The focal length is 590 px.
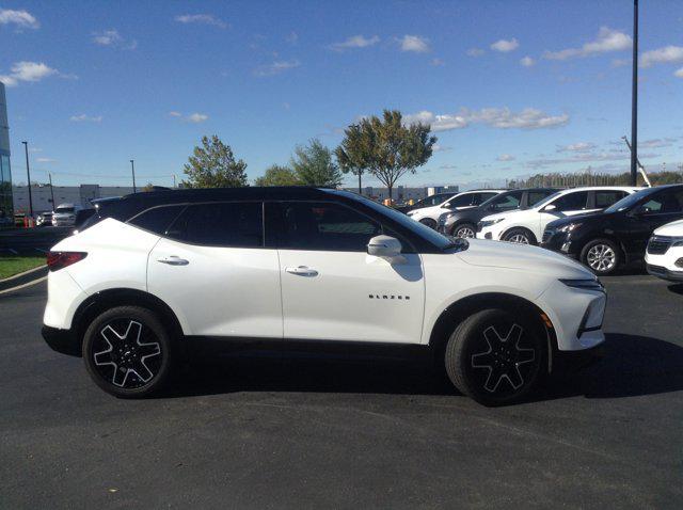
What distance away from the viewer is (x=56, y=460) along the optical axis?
3746 mm

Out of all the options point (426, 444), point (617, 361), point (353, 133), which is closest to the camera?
point (426, 444)

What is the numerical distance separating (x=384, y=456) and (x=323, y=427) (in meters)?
0.62

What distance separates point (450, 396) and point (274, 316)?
1.56 m

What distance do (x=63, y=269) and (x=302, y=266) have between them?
1.97 metres

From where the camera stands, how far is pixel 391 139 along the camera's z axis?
36500 mm

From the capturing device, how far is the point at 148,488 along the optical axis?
3361 millimetres

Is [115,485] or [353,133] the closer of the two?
[115,485]

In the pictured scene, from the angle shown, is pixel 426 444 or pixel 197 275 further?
pixel 197 275

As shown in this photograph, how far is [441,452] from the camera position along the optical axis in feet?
12.3

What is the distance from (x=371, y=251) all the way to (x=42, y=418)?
2.79 m

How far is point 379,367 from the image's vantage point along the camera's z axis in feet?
15.1

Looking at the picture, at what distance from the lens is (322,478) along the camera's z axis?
344 cm

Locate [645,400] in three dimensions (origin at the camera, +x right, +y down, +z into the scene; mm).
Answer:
(2352, 1128, 4562)

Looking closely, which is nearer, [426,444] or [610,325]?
[426,444]

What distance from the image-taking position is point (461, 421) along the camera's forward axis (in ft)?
13.9

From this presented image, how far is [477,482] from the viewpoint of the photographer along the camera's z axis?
3369 millimetres

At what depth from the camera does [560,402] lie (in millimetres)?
4566

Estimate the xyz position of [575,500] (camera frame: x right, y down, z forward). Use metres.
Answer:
(1.26, 1.32, 3.16)

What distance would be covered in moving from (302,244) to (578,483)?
2.50 m

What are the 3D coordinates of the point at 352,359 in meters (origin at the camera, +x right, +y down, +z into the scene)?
(0.09, 0.80, 4.52)

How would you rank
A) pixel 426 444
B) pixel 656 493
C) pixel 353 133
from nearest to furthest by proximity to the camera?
pixel 656 493, pixel 426 444, pixel 353 133

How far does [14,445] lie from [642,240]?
10711 millimetres
